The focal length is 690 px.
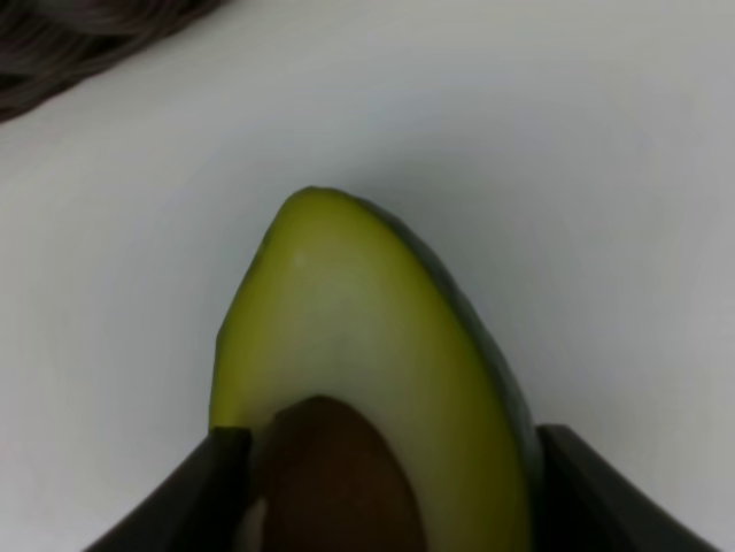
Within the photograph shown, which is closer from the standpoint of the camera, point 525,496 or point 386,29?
point 525,496

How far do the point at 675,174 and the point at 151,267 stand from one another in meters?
0.106

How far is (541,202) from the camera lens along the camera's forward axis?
0.137 meters

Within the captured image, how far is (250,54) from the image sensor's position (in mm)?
140

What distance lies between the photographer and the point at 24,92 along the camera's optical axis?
0.470ft

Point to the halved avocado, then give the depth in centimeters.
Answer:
(368, 390), 9.5 centimeters

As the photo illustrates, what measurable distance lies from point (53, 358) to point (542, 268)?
10.2 cm

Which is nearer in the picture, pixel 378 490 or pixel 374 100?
pixel 378 490

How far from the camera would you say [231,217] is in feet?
0.465

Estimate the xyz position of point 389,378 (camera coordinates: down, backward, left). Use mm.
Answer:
(13, -94, -2)

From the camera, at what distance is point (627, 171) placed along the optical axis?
137 mm

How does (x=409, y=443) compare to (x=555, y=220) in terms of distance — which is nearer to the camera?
(x=409, y=443)

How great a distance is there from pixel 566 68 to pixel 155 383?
0.104m

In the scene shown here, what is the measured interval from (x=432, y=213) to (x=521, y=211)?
0.057ft

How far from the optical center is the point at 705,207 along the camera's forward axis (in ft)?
0.451

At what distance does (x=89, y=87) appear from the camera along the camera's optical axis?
0.471 ft

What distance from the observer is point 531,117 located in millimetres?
137

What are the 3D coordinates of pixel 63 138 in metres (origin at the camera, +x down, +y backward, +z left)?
(-0.029, -0.144, 0.064)
